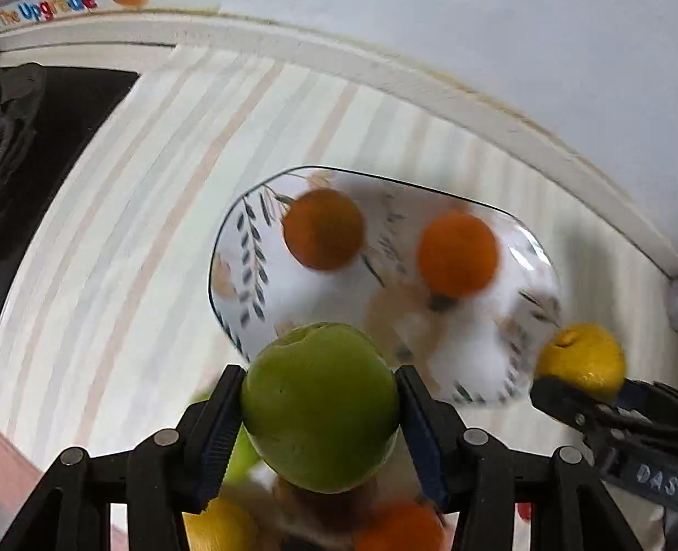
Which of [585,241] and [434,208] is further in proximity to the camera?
[585,241]

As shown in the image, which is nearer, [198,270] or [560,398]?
[560,398]

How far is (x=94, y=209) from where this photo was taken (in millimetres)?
236

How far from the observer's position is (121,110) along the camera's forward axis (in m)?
0.262

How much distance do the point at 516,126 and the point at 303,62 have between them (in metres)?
0.219

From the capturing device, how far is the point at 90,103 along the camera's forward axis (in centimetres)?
25.7

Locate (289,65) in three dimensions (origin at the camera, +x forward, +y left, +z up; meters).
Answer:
(0.295, 0.048, 0.217)

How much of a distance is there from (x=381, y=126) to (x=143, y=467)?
12.08 inches

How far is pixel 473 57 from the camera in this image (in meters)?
0.231

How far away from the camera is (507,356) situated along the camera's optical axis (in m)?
0.241

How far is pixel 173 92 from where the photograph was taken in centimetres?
27.3

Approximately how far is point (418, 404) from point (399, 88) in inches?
11.71

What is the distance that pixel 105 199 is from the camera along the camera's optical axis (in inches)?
9.42

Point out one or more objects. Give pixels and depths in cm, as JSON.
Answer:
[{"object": "striped counter", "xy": [107, 239], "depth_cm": 23.2}, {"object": "green apple", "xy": [320, 406], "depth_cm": 8.4}, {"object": "leaf-patterned plate", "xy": [239, 262], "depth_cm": 22.7}, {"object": "white wall ledge", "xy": [423, 73], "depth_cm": 26.5}, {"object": "yellow fruit", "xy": [216, 533], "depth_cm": 15.2}]

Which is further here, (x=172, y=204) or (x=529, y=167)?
(x=529, y=167)

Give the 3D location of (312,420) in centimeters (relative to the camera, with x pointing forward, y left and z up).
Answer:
(8.3, 0.7, -3.8)

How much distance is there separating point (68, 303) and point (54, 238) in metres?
0.067

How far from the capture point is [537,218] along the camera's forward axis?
29.3 cm
